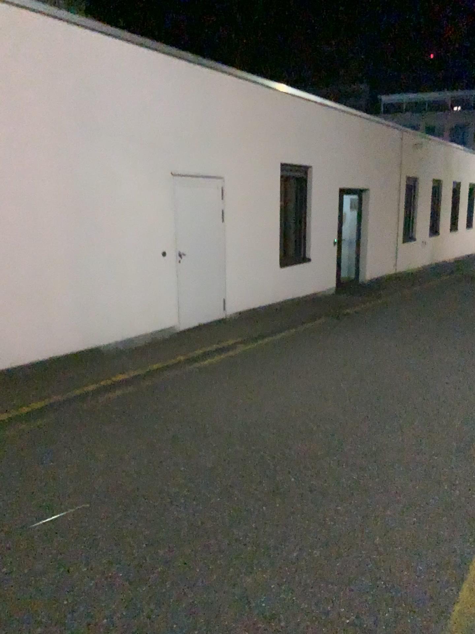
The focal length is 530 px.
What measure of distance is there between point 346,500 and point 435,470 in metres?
0.71

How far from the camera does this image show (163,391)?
4.79 metres

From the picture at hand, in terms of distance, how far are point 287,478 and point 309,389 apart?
1.69m

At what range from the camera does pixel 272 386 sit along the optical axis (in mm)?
4879

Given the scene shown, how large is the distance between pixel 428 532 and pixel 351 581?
58cm

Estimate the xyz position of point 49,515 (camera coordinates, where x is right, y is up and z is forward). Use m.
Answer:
(-0.99, -1.09, 2.80)

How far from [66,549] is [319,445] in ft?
5.85

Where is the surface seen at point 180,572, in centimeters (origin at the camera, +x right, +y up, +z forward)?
(-25, -115, 233)

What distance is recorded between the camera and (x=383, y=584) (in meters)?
2.24

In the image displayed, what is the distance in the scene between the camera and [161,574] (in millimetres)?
2311

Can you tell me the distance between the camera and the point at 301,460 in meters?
3.40

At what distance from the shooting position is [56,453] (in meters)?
3.56

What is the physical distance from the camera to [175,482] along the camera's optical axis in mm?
3129

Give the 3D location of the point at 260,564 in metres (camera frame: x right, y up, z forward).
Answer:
(0.10, -1.14, 2.38)

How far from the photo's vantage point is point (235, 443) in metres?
3.67

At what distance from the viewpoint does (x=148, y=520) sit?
2.74 m
